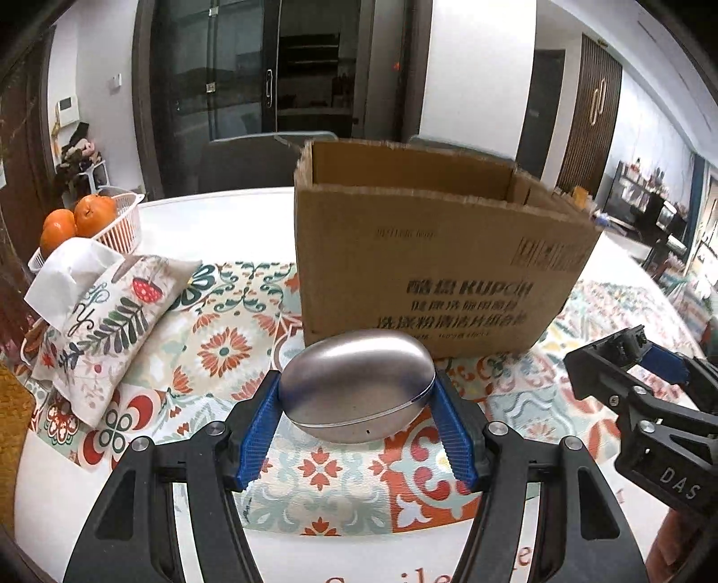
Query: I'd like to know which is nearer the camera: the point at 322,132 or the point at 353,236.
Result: The point at 353,236.
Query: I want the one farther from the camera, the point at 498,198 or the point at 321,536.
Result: The point at 498,198.
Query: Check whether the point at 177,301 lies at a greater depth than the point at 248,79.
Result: No.
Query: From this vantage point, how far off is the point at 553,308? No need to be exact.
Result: Approximately 20cm.
